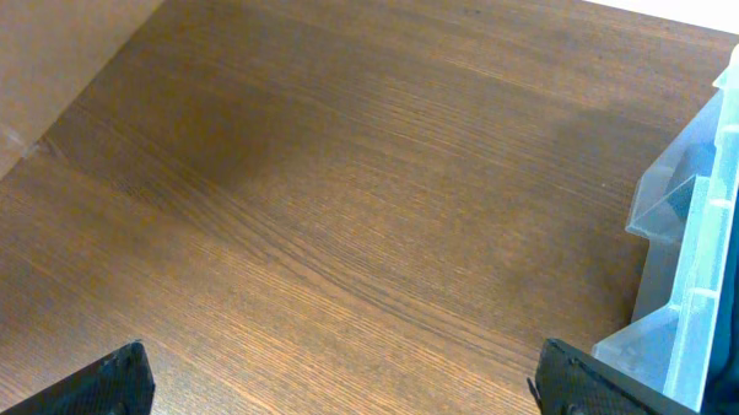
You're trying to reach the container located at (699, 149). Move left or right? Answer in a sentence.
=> In this image, the container located at (699, 149) sits on the gripper's right.
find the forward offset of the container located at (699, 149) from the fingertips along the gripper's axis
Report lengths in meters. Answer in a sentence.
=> Counting only the direction the gripper points, the container located at (699, 149) is ahead of the jaw tips by 0.195 m.
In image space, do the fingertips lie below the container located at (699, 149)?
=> Yes.
